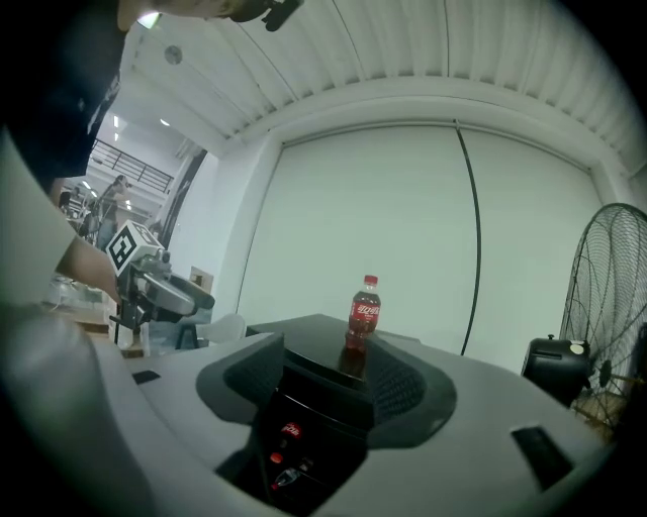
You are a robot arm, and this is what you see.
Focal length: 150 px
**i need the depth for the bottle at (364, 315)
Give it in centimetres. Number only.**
28.4

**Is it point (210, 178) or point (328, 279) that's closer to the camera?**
point (328, 279)

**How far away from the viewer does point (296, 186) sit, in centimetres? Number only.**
125.9

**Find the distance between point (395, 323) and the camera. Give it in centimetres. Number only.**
76.1

